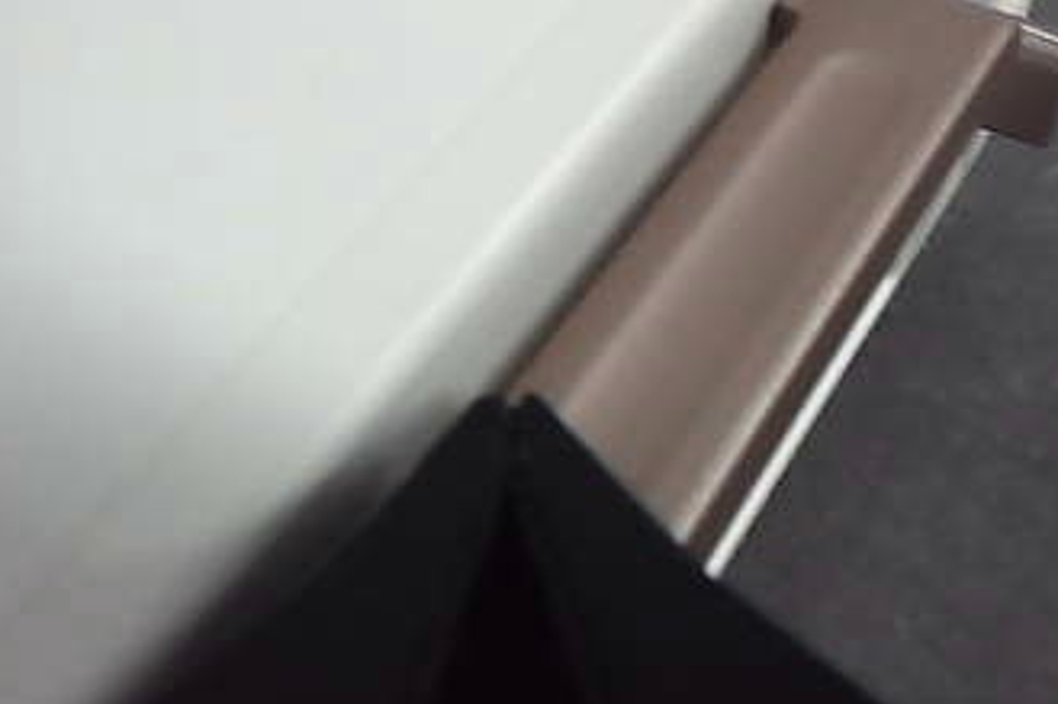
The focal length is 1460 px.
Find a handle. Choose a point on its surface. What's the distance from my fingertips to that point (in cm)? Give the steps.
Where the fingertips would meet: at (518, 503), depth ≈ 12.3 cm
Handle: at (789, 252), depth ≈ 15.5 cm
Ahead = object depth - fingertip depth = 15.5 - 12.3 = 3.2 cm
Right of the fingertips ≈ 2.9 cm
Down from the fingertips ≈ -1.9 cm
Total distance = √(ahead² + right² + down²) = √(3.2² + 2.9² + (-1.9)²) = 4.7 cm
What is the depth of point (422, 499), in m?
0.108
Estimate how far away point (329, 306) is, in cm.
13.6
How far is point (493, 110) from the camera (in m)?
0.152
